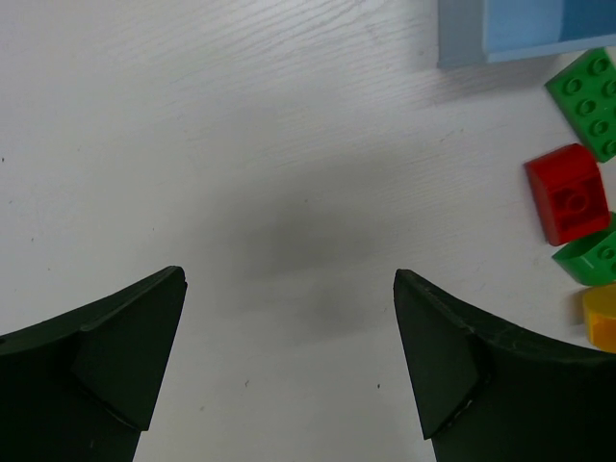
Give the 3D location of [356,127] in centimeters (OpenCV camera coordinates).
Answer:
(3.6, -6.9, 24.5)

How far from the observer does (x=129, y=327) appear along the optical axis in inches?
4.14

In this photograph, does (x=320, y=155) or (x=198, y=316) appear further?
(x=198, y=316)

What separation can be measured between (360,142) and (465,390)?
19.0 centimetres

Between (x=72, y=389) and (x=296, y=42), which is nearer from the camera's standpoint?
(x=72, y=389)

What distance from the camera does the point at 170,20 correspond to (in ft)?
0.748

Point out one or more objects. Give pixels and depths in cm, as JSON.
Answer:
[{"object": "square red brick", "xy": [570, 192], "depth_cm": 23.3}, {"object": "green brick", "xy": [589, 101], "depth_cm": 22.3}]

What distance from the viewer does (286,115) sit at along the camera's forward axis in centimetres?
24.5

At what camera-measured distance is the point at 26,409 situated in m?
0.067

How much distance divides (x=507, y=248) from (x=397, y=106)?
0.131m

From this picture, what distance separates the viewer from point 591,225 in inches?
9.47

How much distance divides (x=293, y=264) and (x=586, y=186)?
196 mm

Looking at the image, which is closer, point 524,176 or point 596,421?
point 596,421

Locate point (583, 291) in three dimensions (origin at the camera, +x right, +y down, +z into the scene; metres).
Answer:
(0.211, 0.042, 0.279)

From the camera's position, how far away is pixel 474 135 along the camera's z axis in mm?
243

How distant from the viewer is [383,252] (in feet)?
0.906

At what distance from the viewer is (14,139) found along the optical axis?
260 millimetres

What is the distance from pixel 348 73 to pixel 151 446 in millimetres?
374
